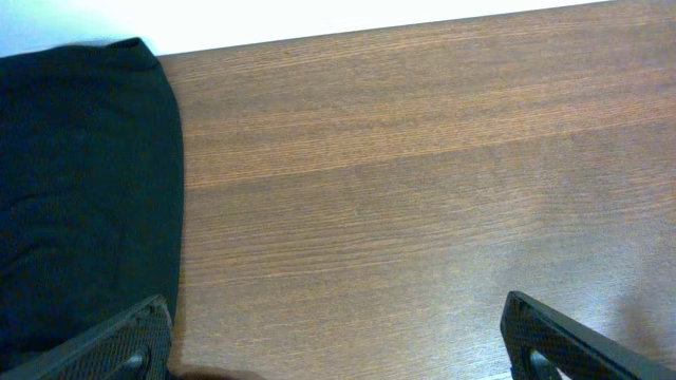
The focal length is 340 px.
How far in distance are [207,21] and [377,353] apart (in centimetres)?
36.7

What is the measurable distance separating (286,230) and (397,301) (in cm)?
13.5

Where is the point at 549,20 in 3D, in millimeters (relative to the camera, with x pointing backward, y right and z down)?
(-393, 244, -197)

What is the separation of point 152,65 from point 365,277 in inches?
12.30

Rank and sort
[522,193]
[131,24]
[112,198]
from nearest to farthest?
1. [131,24]
2. [112,198]
3. [522,193]

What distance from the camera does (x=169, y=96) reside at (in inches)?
14.18

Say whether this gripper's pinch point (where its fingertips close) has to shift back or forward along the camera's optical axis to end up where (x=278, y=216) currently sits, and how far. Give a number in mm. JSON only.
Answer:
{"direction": "forward", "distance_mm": 261}

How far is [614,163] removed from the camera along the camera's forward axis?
1.234 ft

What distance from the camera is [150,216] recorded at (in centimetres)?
34.2

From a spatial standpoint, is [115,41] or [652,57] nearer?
[115,41]

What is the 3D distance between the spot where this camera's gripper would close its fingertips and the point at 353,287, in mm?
264

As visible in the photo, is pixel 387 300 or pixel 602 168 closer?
pixel 387 300

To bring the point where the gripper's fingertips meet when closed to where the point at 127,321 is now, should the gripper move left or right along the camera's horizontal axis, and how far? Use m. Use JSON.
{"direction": "left", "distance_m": 0.047}

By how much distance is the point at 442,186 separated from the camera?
0.366 metres

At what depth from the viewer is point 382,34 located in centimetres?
38.4

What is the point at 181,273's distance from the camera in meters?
0.345

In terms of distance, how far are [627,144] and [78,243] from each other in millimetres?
590

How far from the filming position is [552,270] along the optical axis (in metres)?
0.360

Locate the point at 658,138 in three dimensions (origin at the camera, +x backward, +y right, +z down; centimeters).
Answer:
(-38.1, 35.9, -5.8)

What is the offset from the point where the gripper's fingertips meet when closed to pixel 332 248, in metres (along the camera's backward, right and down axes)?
(-0.259, -0.006, 0.026)

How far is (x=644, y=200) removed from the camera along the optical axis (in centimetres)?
37.2

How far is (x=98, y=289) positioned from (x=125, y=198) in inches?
3.55

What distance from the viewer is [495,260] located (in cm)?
35.9

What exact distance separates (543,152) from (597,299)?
16.5 cm

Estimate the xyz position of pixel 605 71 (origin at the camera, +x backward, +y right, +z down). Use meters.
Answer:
(-0.388, 0.305, -0.137)

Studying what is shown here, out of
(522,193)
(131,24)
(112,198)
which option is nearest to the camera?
(131,24)
